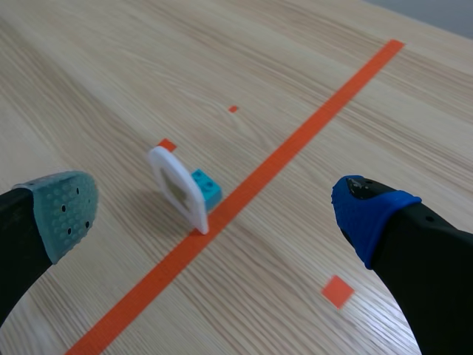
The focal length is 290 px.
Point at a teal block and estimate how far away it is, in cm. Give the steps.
Position in the image: (211, 190)
Opposite edges: (200, 169), (216, 205)
Apparent span = sqrt((216 - 200)^2 + (205 - 169)^2) = 39 px
Physical span: about 3.8 cm
Depth = focal length * physical span / apparent span = 290 * 3.8 / 39 = 28.3 cm
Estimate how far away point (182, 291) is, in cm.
23.4
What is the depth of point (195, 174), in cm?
27.8
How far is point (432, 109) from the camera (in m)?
0.32
